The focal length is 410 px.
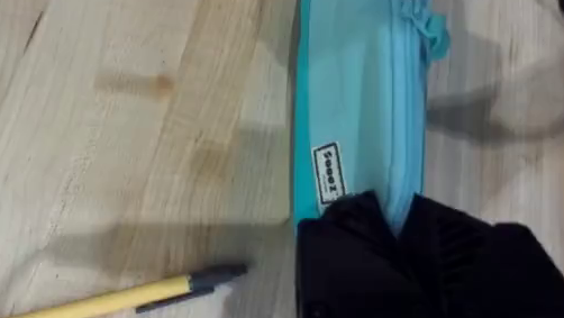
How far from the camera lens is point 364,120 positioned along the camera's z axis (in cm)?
19.8

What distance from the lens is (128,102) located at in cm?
26.0

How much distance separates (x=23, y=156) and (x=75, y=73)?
0.059 metres

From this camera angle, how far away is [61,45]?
0.861ft

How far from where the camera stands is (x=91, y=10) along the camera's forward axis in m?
0.272

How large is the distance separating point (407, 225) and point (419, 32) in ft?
0.311

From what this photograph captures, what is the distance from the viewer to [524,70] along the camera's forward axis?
32.6cm

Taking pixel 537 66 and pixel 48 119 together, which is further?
pixel 537 66

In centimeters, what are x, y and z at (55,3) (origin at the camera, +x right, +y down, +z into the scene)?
(-14.5, -9.9, 26.9)

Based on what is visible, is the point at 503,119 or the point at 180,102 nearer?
the point at 180,102

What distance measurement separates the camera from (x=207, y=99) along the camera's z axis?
0.886ft

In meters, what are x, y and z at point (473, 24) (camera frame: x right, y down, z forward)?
(0.153, -0.108, 0.328)

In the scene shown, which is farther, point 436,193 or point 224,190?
point 436,193

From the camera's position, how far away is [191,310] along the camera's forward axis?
0.233m

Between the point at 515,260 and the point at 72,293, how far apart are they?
0.218 meters

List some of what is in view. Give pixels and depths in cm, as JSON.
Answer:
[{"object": "yellow pen", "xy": [102, 302], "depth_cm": 22.0}]

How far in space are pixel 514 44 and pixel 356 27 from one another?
7.83 inches

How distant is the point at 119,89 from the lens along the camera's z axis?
262mm
